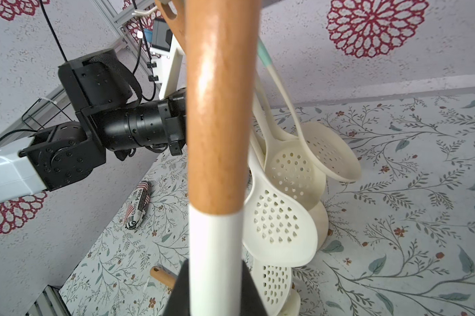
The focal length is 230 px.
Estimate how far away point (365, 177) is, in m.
0.426
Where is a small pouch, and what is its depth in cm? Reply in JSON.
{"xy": [139, 206], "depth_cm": 67.5}
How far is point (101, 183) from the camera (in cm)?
81.5
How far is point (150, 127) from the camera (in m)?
0.292
